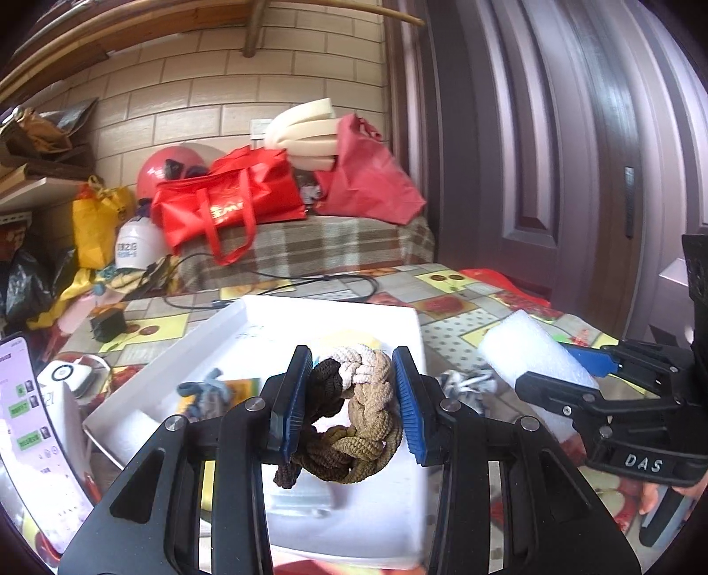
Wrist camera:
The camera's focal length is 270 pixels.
Which one's further back, the spot at pixel (x=532, y=174) or the spot at pixel (x=389, y=396)? Return JSON.
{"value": "spot at pixel (x=532, y=174)"}
Which of these two is further from the camera: the spot at pixel (x=331, y=177), the spot at pixel (x=379, y=421)? Return JSON.
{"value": "spot at pixel (x=331, y=177)"}
Is the gap between the camera and the spot at pixel (x=430, y=260) smaller than 0.4 metres? Return JSON.
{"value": false}
What depth does the camera see the spot at pixel (x=532, y=289) at (meters)? Return JSON.
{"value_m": 0.691}
From the camera, how far is the spot at pixel (x=221, y=98) (meters)? Return JSON.
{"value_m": 0.751}
